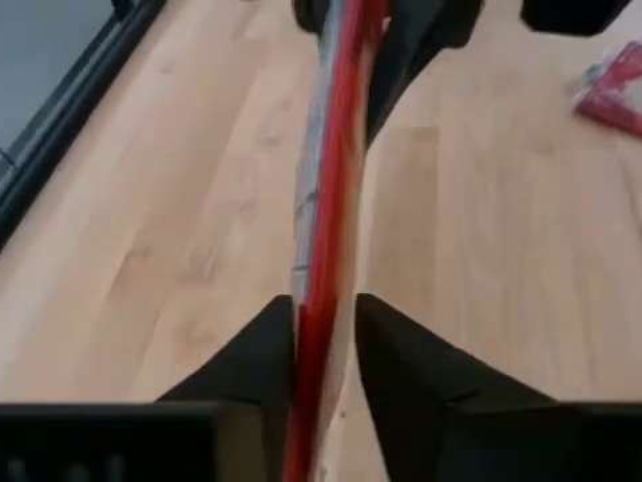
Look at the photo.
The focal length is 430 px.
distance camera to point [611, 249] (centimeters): 32
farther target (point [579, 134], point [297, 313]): point [579, 134]
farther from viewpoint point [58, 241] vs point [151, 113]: point [151, 113]
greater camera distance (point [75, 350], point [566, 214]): point [566, 214]
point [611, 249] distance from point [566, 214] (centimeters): 4
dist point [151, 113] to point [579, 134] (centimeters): 40
